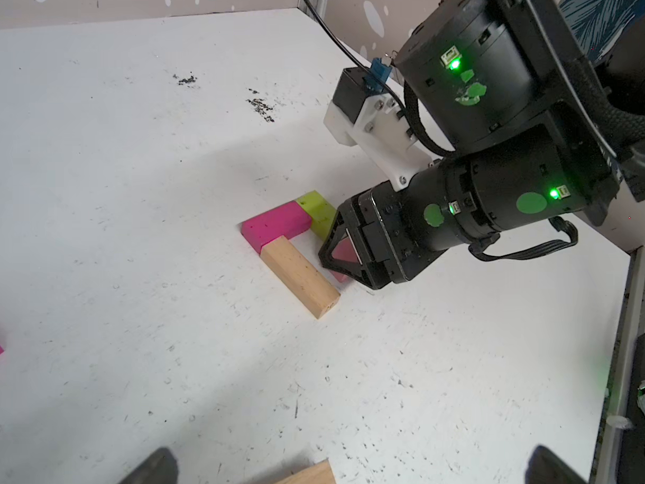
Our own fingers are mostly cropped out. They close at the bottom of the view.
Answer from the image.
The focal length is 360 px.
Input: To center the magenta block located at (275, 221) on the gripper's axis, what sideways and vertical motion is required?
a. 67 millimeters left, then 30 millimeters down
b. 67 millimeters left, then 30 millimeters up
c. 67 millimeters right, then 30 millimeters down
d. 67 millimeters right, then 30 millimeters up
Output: a
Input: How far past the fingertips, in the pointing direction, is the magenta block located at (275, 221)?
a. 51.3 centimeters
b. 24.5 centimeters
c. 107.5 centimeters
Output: b
